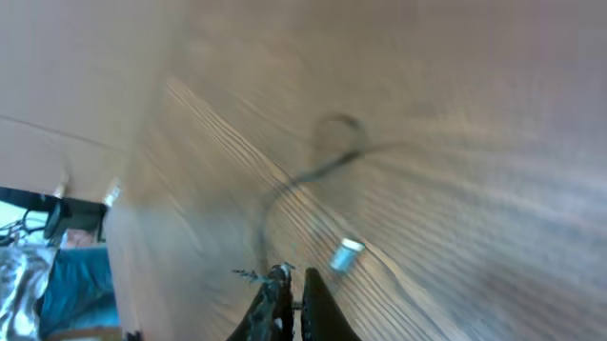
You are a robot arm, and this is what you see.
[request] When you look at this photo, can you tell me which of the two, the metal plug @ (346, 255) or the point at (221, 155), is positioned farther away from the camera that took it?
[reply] point at (221, 155)
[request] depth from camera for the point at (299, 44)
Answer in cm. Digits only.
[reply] 40.2
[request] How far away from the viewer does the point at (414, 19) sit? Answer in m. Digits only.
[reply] 0.288
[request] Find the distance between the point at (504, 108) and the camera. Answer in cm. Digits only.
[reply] 21.5
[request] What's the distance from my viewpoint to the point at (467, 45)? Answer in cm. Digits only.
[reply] 24.6
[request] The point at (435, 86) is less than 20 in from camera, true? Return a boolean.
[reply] true
